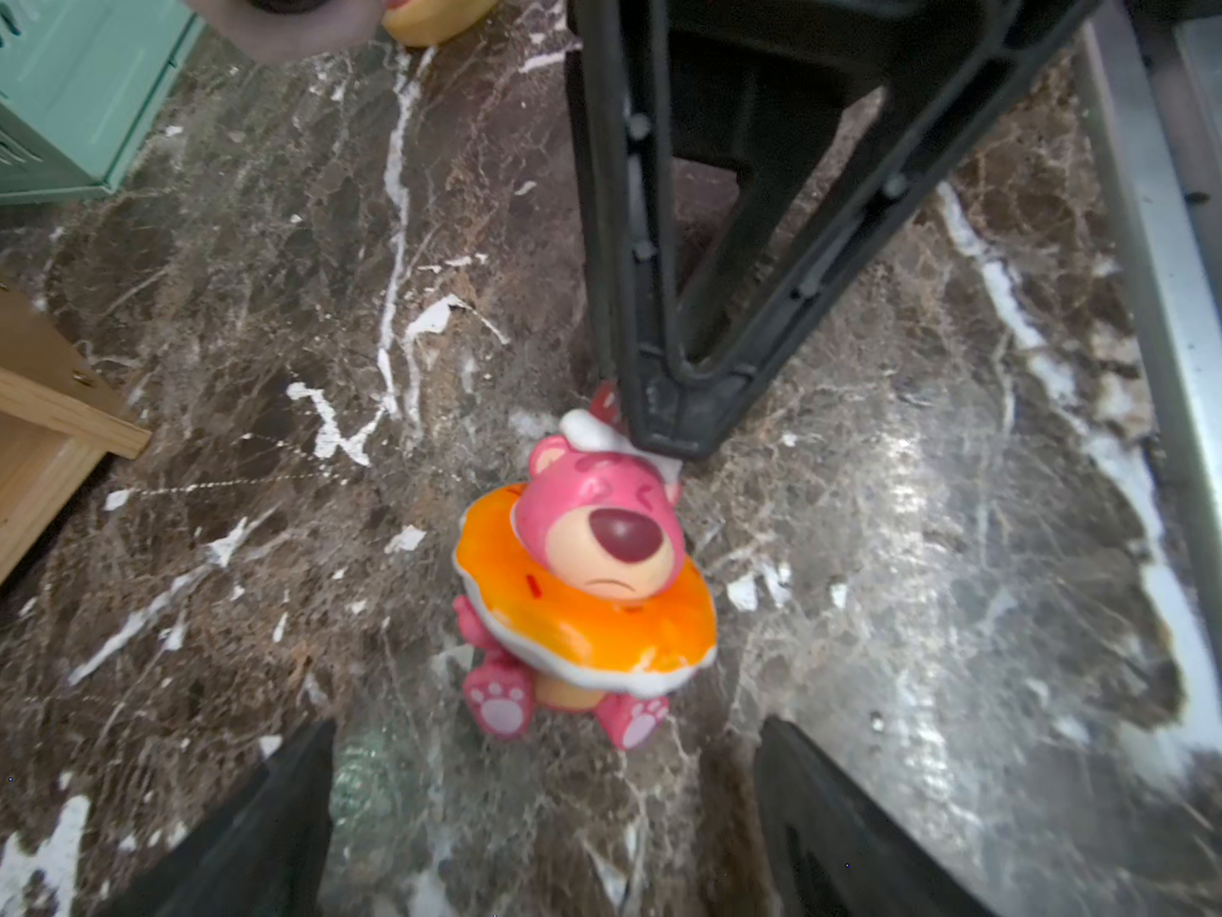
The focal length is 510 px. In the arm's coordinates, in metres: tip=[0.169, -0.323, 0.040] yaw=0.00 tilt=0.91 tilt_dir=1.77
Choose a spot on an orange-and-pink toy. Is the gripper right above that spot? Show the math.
Orange-and-pink toy: pixel (586, 613)
Where the gripper would land: (575, 736)
Gap right in the picture ≈ 0.012 m
Gap up in the picture ≈ 0.021 m
Picture right, in the arm's axes = (cos(yaw), sin(yaw)) = (cos(0.00), sin(0.00)) = (1.000, 0.000)
Picture up, in the arm's axes = (-sin(yaw), cos(yaw)) = (0.000, 1.000)
Move = gap right × picture right + gap up × picture up = 0.012 × (1.000, 0.000) + 0.021 × (0.000, 1.000) = (0.012, 0.021) m
New position = tip + move = (0.169, -0.323) + (0.012, 0.021) = (0.181, -0.302) m
Distance to move = √(0.012² + 0.021²) = 0.024 m
Lined up (within 0.02 m)? 0.024 ≥ 0.02, so no
